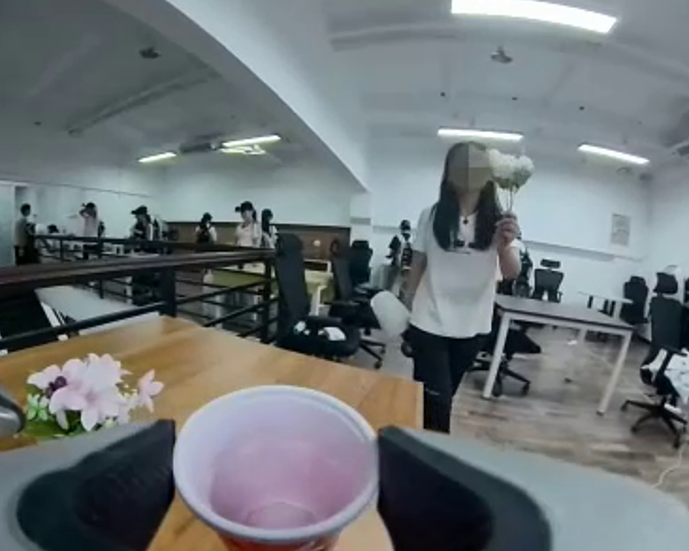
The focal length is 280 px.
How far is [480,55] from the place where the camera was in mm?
2905

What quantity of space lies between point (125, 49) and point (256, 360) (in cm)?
401.4

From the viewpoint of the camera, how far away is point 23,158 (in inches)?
111.04

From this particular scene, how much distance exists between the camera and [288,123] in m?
2.417

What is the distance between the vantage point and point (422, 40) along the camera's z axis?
2.696m

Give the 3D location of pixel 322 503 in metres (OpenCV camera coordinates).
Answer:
(-0.004, 0.091, 0.096)

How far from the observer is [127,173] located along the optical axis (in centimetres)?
488.8

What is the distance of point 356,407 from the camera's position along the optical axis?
24.23 inches

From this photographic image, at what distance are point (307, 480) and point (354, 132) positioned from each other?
15.500ft

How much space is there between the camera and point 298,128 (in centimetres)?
254.2

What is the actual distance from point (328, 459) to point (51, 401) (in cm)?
33.8

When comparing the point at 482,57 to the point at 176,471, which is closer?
the point at 176,471

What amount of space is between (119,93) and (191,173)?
8.536 ft

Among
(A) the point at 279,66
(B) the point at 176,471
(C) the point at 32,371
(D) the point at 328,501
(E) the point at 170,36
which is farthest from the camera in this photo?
(A) the point at 279,66

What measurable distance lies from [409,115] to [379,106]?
580mm

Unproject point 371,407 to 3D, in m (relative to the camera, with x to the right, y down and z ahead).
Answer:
(0.071, 0.298, 0.625)

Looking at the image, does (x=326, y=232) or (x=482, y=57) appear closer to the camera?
(x=482, y=57)

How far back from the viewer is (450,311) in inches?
51.51

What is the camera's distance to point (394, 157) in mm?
5544

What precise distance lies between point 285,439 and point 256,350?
31.85 inches

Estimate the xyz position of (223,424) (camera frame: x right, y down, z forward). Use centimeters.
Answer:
(-4.3, 5.6, 9.1)

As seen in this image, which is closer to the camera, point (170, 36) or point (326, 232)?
point (170, 36)

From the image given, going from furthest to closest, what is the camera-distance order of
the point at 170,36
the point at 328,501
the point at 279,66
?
1. the point at 279,66
2. the point at 170,36
3. the point at 328,501
